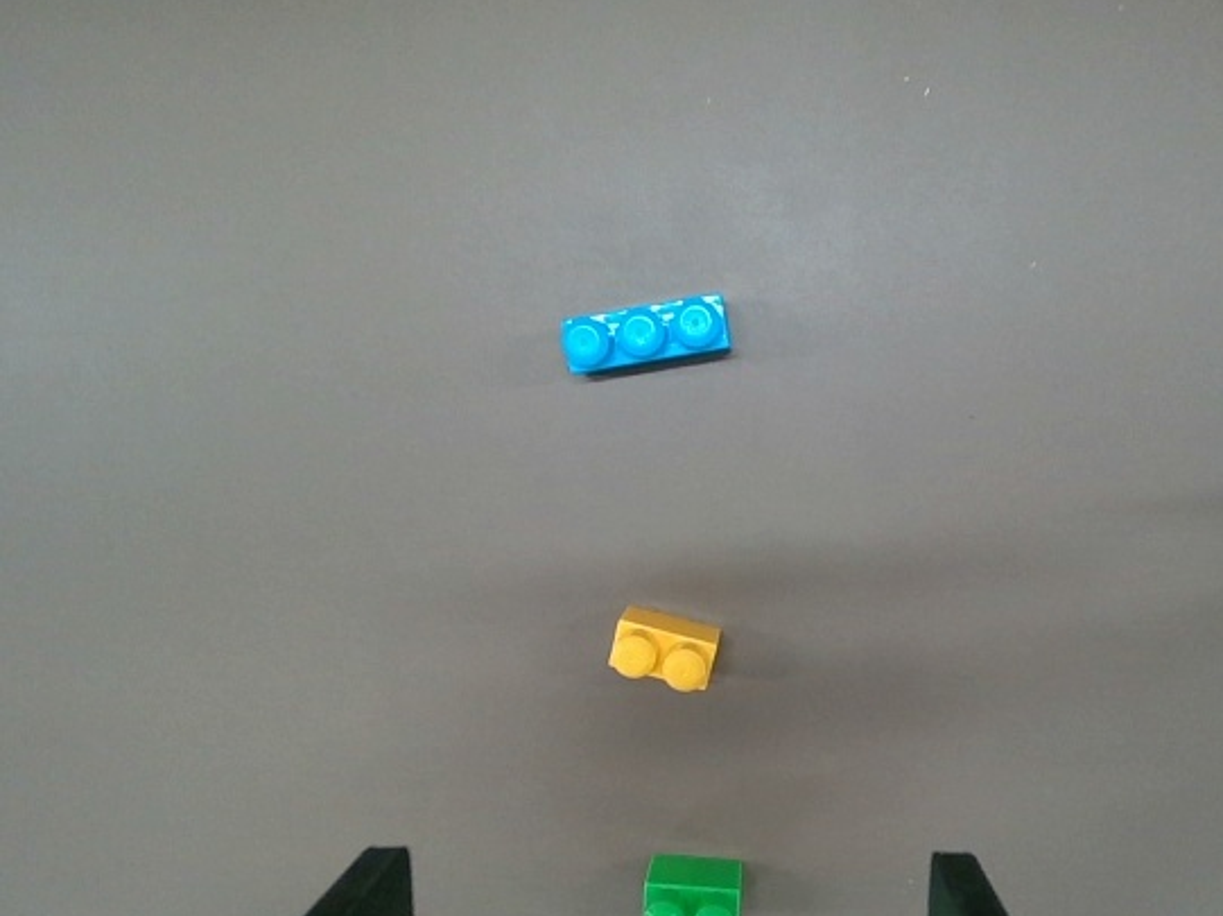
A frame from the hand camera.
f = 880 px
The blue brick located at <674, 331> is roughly 3.1 cm across.
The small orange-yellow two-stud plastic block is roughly 4.0 cm across.
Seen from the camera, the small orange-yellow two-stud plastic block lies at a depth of 53.2 cm.
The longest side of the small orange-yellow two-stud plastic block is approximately 6.0 cm.
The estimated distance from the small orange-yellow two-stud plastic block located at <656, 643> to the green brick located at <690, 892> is 17.1 cm.
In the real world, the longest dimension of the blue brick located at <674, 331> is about 9.3 cm.
